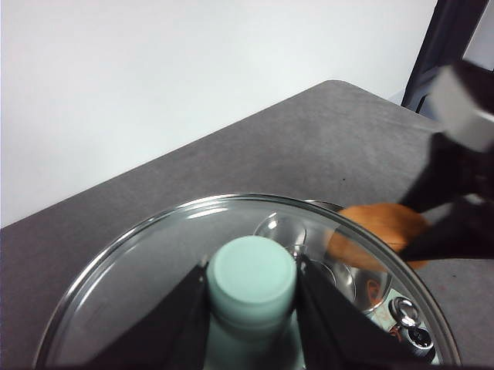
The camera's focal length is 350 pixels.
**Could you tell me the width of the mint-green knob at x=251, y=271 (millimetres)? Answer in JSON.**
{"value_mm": 26}

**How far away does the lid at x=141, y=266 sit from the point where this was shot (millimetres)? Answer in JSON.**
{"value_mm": 161}

